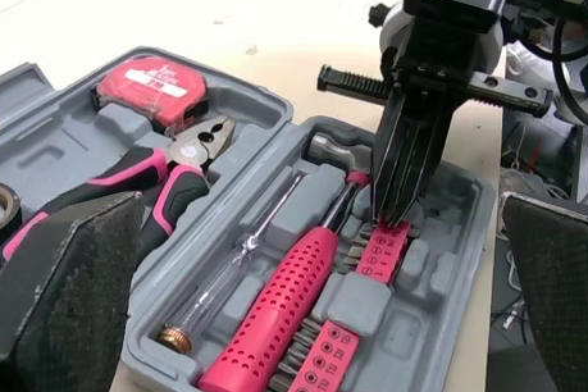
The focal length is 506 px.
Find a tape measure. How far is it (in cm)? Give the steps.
Pixel: (156, 81)
Edge pixels: (105, 75), (199, 104)
Size in the image = sqrt((199 - 105)**2 + (104 - 75)**2) = 98 px
Actual size ~ 6.3 cm
Depth = focal length * actual size / size in the image = 506 * 6.3 / 98 = 32.5 cm
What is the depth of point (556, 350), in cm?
7.9
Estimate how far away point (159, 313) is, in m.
0.21
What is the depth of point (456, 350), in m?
0.23
